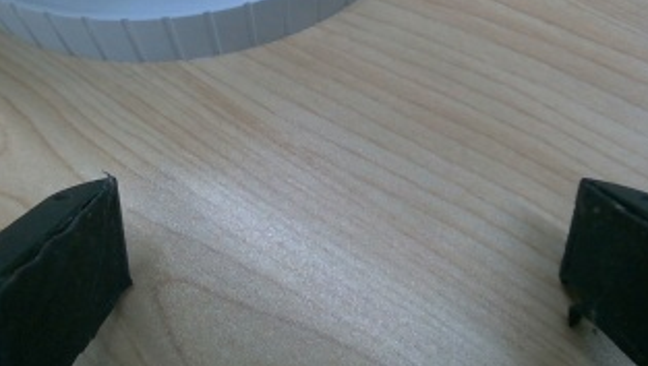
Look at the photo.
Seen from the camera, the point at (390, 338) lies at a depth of 9.2 cm.
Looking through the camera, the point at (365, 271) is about 9.7 cm away.
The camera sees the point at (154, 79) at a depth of 11.7 cm.
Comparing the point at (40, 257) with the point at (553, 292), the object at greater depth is the point at (553, 292).
